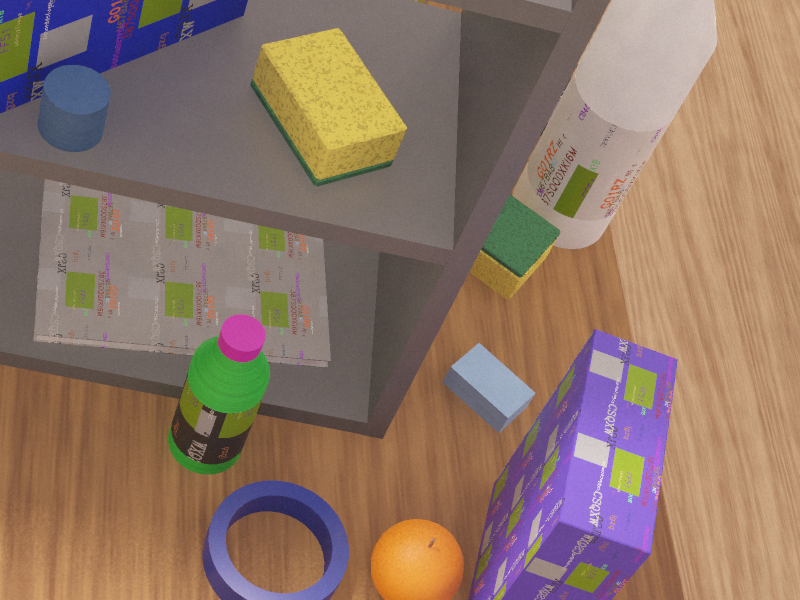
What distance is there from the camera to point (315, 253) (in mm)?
1271

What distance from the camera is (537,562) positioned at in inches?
39.40

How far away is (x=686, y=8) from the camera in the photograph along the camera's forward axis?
46.84 inches

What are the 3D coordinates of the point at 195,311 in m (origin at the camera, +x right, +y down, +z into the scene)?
(-0.154, 0.009, 1.206)

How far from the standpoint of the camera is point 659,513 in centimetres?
124.9

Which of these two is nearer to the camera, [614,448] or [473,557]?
[614,448]

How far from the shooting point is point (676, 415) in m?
2.53

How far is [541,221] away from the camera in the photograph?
1344 millimetres

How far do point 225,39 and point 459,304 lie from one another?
33.5cm

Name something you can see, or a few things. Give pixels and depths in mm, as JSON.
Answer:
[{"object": "bottle", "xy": [220, 397], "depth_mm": 1078}, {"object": "block", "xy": [488, 387], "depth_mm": 1246}]

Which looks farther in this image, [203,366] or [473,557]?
[473,557]

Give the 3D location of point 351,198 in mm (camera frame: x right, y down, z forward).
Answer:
(-32, -66, 1038)

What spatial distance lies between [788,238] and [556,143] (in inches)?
63.85

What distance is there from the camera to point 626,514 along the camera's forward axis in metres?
0.98

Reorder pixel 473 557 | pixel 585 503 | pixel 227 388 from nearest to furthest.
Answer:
pixel 585 503 → pixel 227 388 → pixel 473 557

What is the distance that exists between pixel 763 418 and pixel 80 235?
160.9 centimetres

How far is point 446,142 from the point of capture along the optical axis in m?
1.09

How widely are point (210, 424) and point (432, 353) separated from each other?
0.24 meters
